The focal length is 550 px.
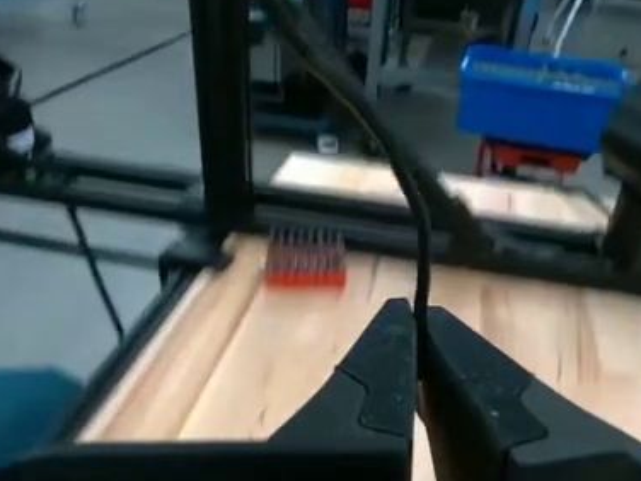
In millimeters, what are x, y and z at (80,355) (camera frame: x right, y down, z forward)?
(-582, 281, 1401)

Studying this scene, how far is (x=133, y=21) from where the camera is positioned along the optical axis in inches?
167.21

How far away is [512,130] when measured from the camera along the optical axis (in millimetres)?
1767

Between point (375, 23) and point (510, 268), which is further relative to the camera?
point (375, 23)

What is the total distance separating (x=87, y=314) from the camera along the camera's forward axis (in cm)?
152.2

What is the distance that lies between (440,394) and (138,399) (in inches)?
12.03

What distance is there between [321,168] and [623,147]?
324 millimetres

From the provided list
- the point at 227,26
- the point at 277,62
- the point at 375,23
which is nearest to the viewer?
the point at 227,26

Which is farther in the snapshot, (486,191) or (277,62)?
(277,62)

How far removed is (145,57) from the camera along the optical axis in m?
3.501

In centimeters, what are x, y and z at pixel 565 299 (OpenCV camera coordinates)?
(20.2, 4.9, 44.1)

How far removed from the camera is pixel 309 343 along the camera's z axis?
393 millimetres

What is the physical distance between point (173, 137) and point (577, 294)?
7.478ft

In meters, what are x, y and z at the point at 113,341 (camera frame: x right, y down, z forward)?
(-0.518, 0.255, 1.438)

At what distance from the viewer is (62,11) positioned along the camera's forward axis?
14.542ft

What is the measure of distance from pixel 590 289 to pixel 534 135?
144.0 cm

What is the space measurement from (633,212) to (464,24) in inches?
108.61

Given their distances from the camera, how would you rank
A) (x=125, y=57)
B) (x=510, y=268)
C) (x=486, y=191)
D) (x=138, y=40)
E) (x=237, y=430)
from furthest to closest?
1. (x=138, y=40)
2. (x=125, y=57)
3. (x=486, y=191)
4. (x=510, y=268)
5. (x=237, y=430)

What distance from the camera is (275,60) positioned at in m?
2.387

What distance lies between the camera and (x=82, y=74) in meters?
3.165

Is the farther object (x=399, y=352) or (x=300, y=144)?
(x=300, y=144)

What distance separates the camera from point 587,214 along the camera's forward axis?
1.819 ft

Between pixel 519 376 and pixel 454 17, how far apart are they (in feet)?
10.598
